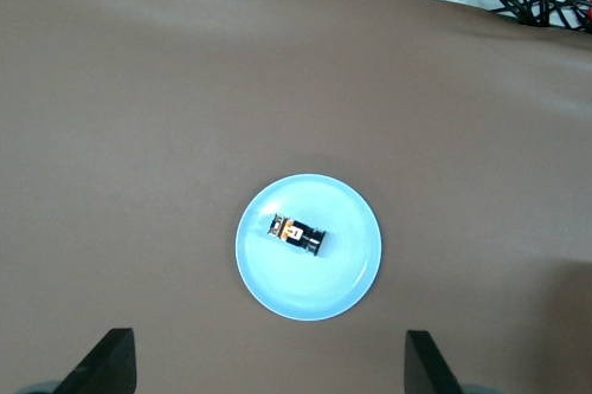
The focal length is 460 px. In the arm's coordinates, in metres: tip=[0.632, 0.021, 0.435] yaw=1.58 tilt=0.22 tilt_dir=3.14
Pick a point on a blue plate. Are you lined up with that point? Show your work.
Blue plate: pixel (303, 286)
Spot straight below the gripper: (291, 273)
Error right in the picture ~ 0.016 m
Error up in the picture ~ -0.017 m
Picture right, in the arm's axes = (cos(yaw), sin(yaw)) = (cos(1.58), sin(1.58)) = (-0.009, 1.000)
Picture up, in the arm's axes = (-sin(yaw), cos(yaw)) = (-1.000, -0.009)
Move = error right * picture right + error up * picture up = 0.016 * (-0.009, 1.000) + (-0.017) * (-1.000, -0.009) = (0.017, 0.016) m
New position = tip + move = (0.632, 0.021) + (0.017, 0.016) = (0.649, 0.037) m
Length of the move = sqrt(0.017**2 + 0.016**2) = 0.023 m
Lined up (within 0.02 m)? 0.023 >= 0.02, so no
